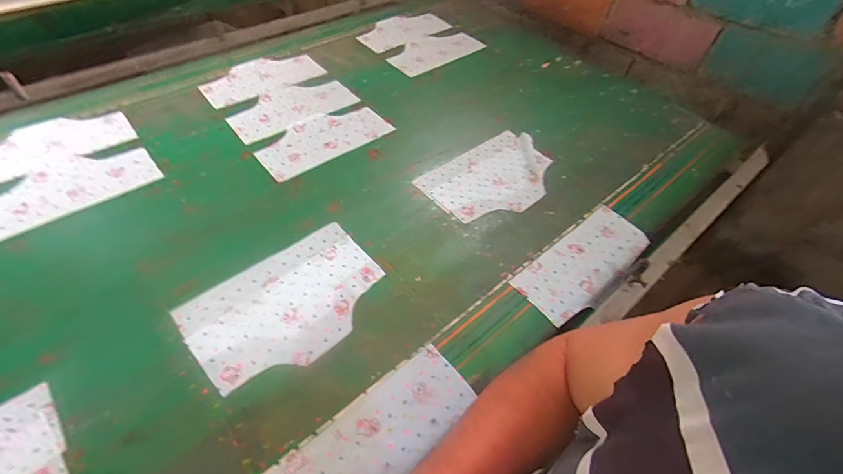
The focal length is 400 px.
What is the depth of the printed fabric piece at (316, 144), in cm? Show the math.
Opposite edges: (263, 166), (377, 113)
Actual span ≈ 30.7 cm
Span in the image = sqrt((377 - 263)^2 + (166 - 113)^2) = 126 px
Depth = focal length * actual span / span in the image = 400 * 30.7 / 126 = 97.5 cm
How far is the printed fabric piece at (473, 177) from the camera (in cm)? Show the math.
Opposite edges: (442, 210), (545, 155)
Actual span ≈ 27.0 cm
Span in the image = sqrt((545 - 442)^2 + (210 - 155)^2) = 117 px
Depth = focal length * actual span / span in the image = 400 * 27.0 / 117 = 92.3 cm
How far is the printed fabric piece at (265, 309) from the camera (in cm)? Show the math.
Opposite edges: (197, 362), (377, 263)
Actual span ≈ 35.6 cm
Span in the image = sqrt((377 - 197)^2 + (362 - 263)^2) = 205 px
Depth = focal length * actual span / span in the image = 400 * 35.6 / 205 = 69.5 cm
